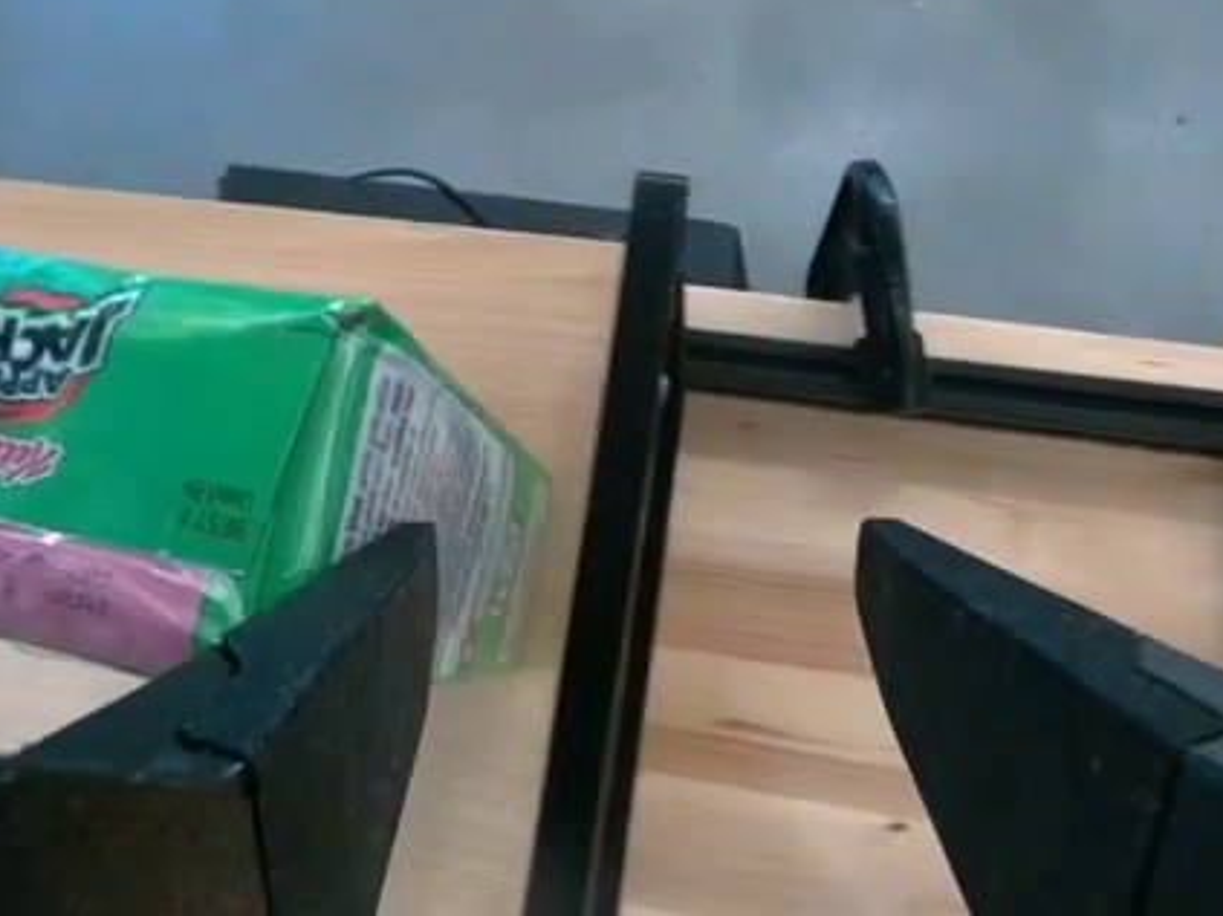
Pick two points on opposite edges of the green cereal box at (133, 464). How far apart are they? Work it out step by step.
Physical size ≈ 4.0 cm
Opposite edges: (102, 659), (164, 279)
Apparent size = √((164 - 102)² + (659 - 279)²) = 385 px
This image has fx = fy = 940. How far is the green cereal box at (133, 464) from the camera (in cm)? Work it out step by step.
Distance = focal length × physical size / apparent size = 940 × 4.0 / 385 = 9.8 cm
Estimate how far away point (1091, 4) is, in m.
1.365
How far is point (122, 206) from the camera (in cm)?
24.4
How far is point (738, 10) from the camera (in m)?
1.415
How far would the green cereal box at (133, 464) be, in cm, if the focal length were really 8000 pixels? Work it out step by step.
Distance = focal length × physical size / apparent size = 8000 × 4.0 / 385 = 83.1 cm
